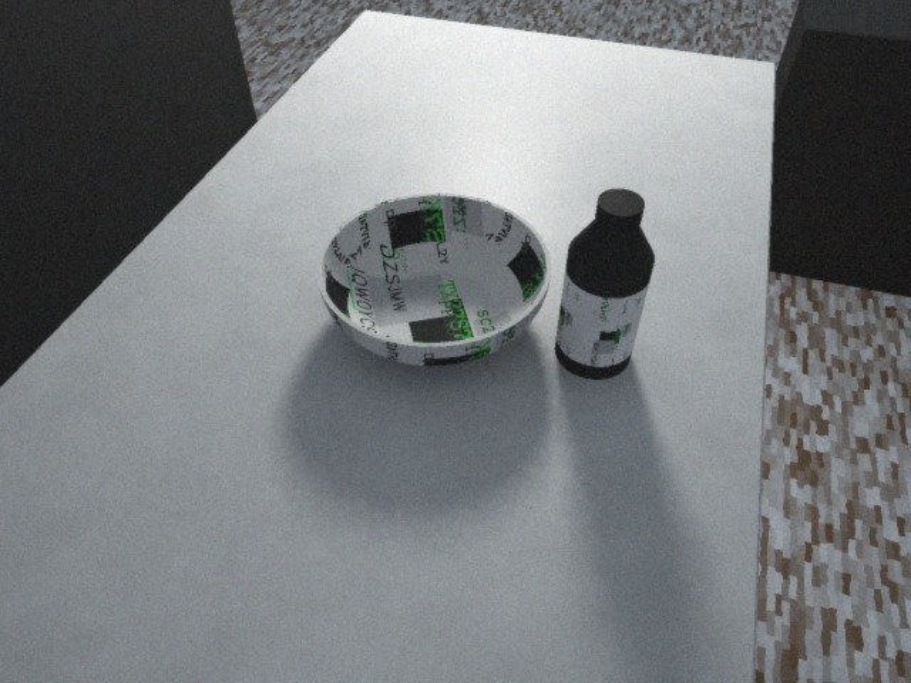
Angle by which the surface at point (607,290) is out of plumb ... 0 deg
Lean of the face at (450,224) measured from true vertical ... 29 deg
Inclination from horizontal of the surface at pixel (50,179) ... 90 deg
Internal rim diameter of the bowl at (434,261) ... 17.2 centimeters
